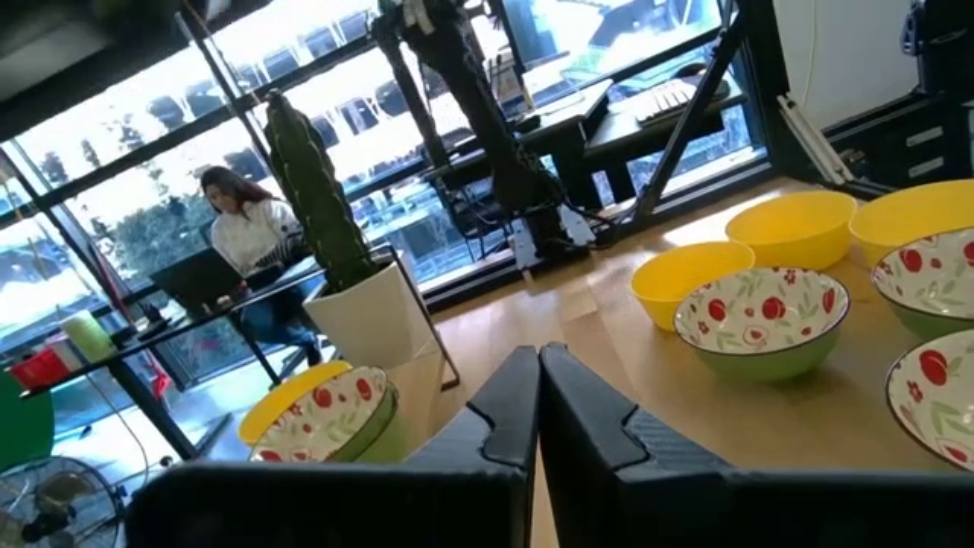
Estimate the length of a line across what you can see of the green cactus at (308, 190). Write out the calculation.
Real size ≈ 5.8 cm
Edges: (288, 200), (333, 179)
Size in pixels = √((333 - 288)² + (200 - 179)²) = 50 px
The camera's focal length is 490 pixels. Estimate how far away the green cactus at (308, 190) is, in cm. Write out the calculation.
Depth = focal length × real size / size in pixels = 490 × 5.8 / 50 = 56.8 cm
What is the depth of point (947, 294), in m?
0.350
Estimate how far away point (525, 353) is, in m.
0.097
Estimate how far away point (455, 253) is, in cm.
340.0
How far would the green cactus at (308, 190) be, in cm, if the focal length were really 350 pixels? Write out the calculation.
Depth = focal length × real size / size in pixels = 350 × 5.8 / 50 = 40.6 cm
